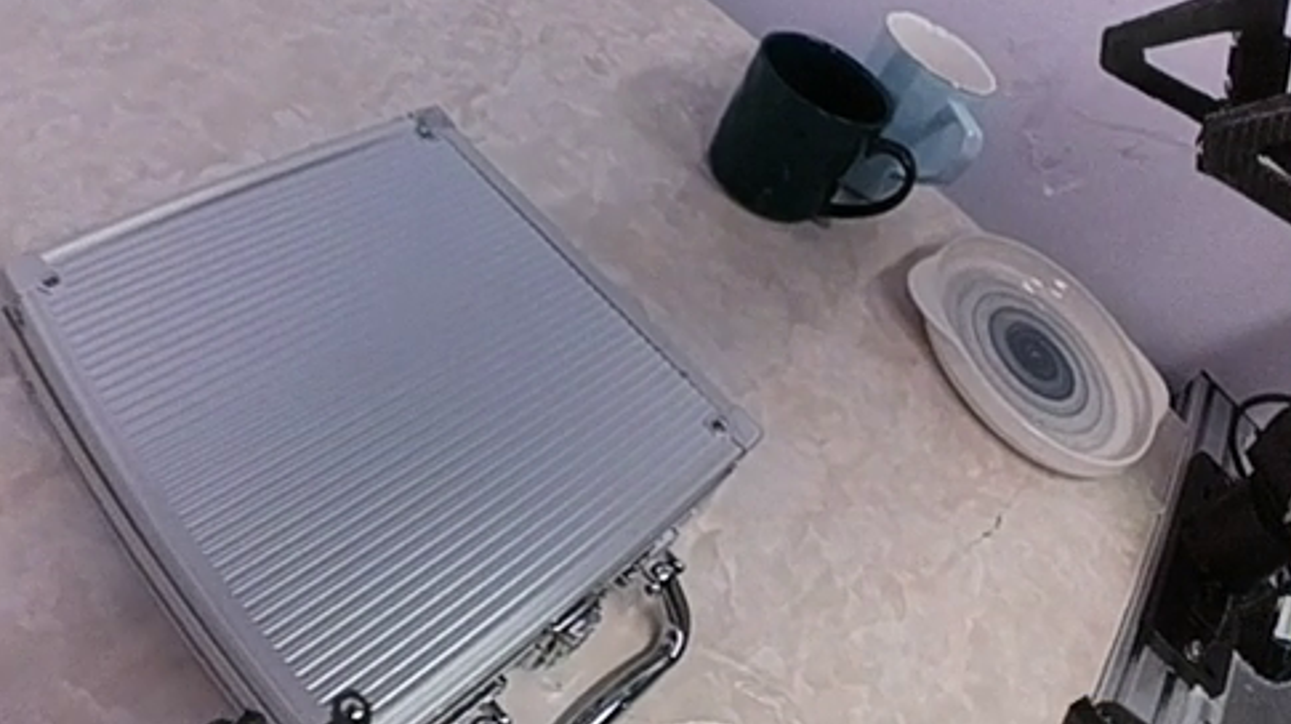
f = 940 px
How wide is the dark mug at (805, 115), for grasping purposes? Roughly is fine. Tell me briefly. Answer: Around 0.12 metres, I'd say.
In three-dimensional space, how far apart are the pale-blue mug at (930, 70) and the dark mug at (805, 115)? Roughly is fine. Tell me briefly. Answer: Looks like 0.10 metres.
